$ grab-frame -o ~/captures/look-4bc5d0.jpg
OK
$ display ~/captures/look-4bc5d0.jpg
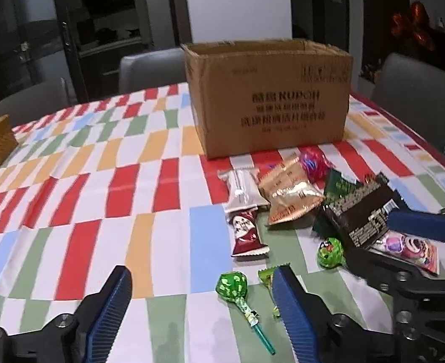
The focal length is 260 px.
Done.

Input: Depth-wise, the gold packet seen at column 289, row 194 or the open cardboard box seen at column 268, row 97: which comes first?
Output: gold packet
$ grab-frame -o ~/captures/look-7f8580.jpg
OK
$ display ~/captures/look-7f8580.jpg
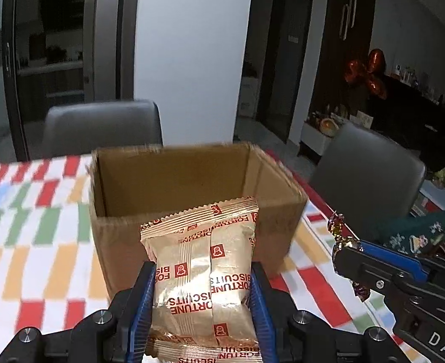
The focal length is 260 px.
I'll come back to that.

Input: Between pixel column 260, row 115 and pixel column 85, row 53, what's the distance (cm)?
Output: 271.5
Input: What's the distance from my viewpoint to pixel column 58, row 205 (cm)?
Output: 42.7
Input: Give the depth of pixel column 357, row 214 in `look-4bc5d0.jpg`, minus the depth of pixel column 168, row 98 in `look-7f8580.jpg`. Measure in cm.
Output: -111.7
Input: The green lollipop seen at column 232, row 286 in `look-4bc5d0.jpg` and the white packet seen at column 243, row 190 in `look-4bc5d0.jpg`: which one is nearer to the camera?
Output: green lollipop
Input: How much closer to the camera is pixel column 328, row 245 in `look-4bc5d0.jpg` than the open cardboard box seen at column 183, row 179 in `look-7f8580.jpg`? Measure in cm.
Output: 16.6
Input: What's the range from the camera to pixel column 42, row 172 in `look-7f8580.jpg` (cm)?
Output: 52.5
